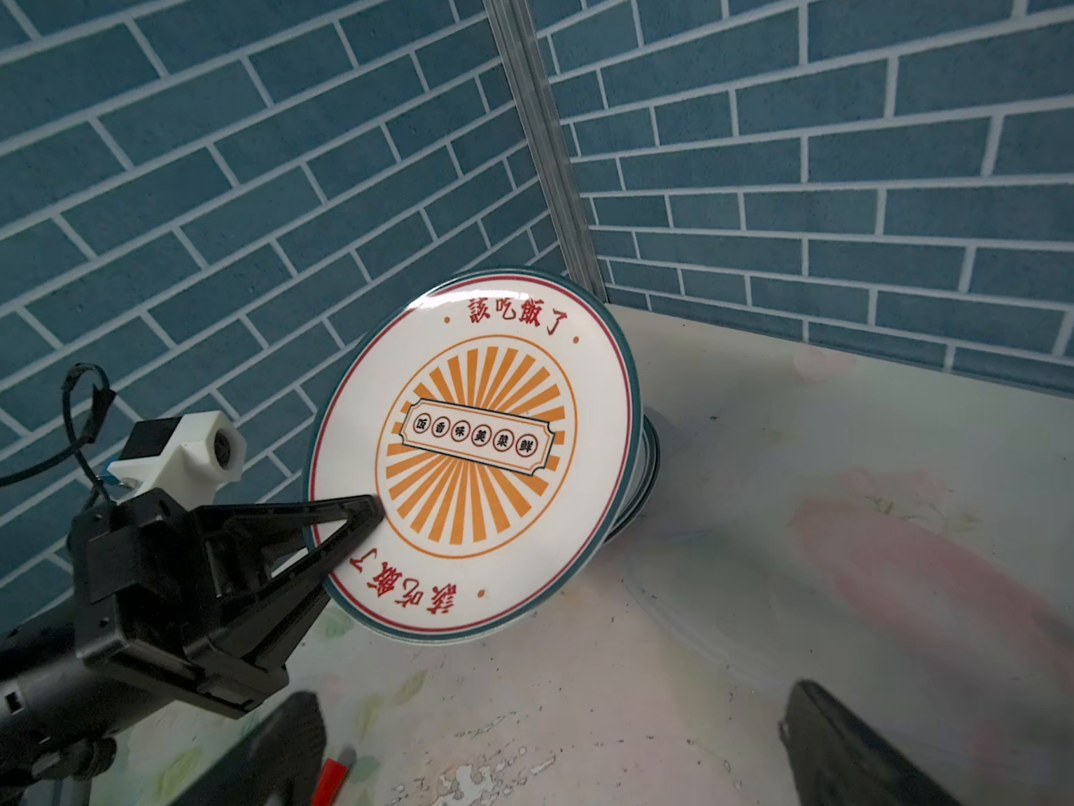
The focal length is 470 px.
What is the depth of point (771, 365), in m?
0.47
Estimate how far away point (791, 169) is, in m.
0.41
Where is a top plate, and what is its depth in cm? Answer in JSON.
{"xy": [482, 418], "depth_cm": 24.4}
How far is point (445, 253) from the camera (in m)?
0.58
